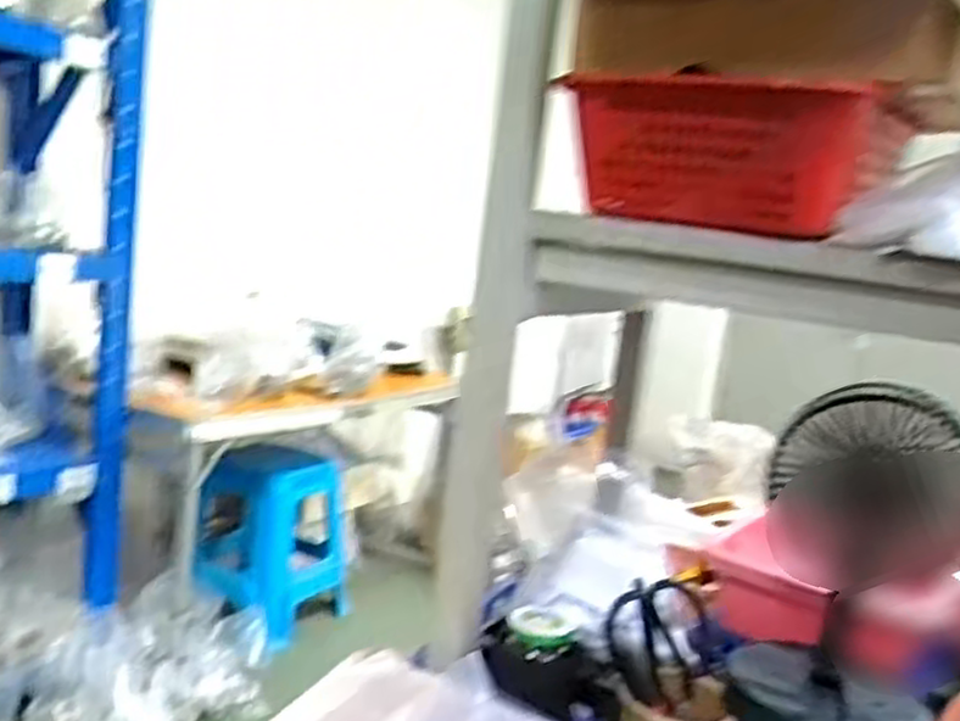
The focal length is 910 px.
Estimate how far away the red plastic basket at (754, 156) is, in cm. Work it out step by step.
Opposite edges: (576, 108), (913, 135)
True size ≈ 23.9 cm
Apparent size = √((913 - 576)² + (135 - 108)²) = 338 px
Distance from the camera = focal length · true size / apparent size = 910 · 23.9 / 338 = 64.3 cm
